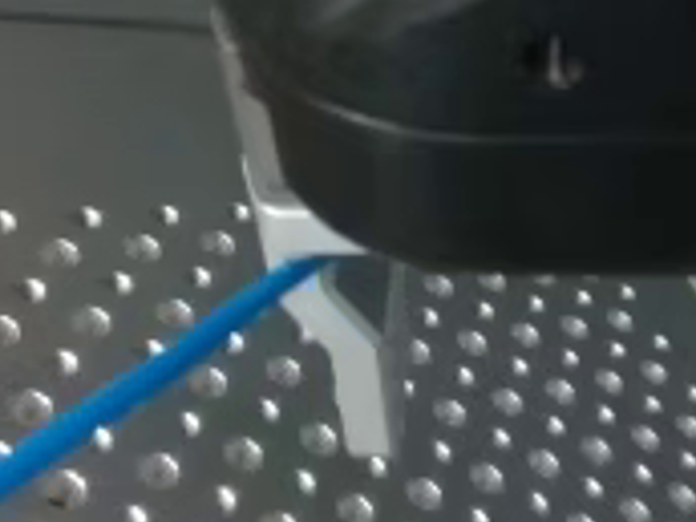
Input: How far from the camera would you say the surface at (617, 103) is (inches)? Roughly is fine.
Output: 3 inches
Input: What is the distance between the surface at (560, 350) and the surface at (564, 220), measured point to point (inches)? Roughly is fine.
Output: 10 inches
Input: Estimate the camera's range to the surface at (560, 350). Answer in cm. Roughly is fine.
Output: 35 centimetres
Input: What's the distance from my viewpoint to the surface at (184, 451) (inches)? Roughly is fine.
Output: 11 inches
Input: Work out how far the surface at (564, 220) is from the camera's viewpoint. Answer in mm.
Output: 89 millimetres
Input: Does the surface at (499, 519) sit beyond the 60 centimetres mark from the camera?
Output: no
